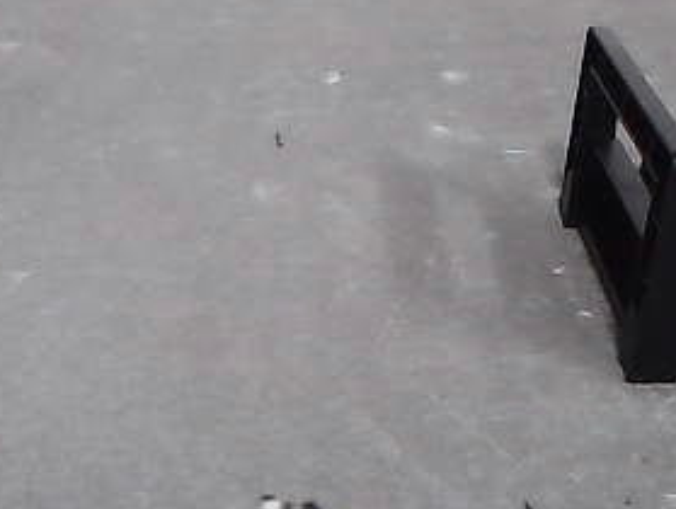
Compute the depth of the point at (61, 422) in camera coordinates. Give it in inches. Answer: Approx. 13 inches
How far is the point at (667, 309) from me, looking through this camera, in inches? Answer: Approx. 14 inches
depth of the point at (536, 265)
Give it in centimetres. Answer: Approx. 42 centimetres
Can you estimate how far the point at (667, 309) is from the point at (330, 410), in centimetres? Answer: Approx. 11 centimetres
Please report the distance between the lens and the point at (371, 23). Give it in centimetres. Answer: Approx. 67 centimetres
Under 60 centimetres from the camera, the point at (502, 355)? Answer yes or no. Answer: Yes
